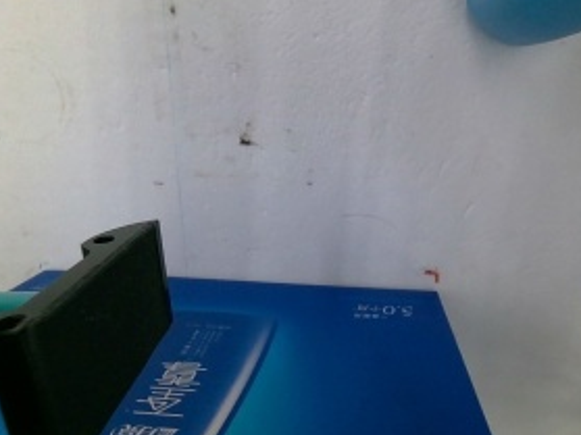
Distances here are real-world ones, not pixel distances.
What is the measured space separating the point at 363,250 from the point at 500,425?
0.160 metres

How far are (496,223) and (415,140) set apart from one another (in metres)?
0.070

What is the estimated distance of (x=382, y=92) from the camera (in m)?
0.243

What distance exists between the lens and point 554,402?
0.283m

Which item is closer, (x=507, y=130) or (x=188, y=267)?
(x=507, y=130)

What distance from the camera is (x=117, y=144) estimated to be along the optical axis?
0.270 m

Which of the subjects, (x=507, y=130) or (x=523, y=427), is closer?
(x=507, y=130)

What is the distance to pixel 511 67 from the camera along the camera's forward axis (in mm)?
231

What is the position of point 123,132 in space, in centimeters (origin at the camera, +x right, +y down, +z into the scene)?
(-9.3, -4.8, 26.8)

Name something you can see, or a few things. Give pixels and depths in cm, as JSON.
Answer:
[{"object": "box", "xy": [317, 392], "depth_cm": 18.0}]

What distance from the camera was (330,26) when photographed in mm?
237

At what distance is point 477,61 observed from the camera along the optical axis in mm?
232

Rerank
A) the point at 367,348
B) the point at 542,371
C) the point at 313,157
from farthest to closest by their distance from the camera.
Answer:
the point at 542,371 > the point at 313,157 > the point at 367,348

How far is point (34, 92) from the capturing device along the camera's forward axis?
268 millimetres

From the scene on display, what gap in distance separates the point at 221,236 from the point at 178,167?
47mm

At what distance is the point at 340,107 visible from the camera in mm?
248

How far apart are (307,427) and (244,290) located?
0.395 ft

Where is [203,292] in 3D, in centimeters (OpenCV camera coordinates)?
(-5.0, 4.3, 26.8)
